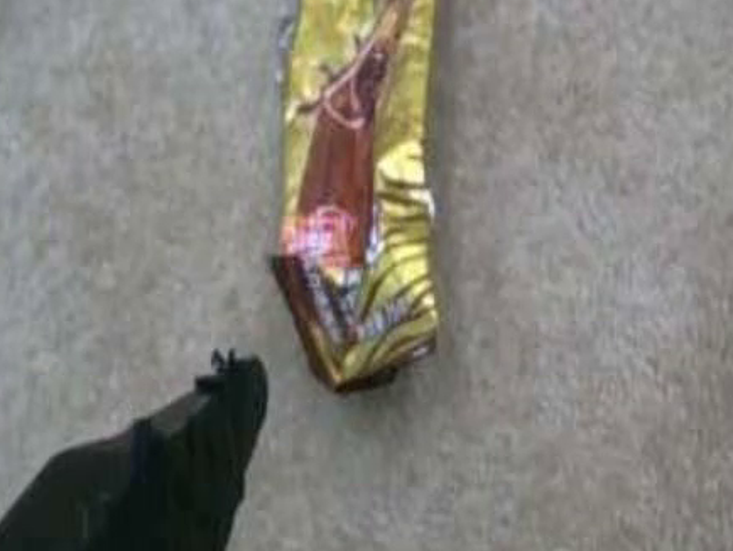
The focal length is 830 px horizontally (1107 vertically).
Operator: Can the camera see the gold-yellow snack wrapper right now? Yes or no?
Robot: Yes.
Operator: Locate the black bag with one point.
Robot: I can't answer that: there isn't a black bag in the photo.
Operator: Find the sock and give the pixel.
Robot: I can't see the sock here.
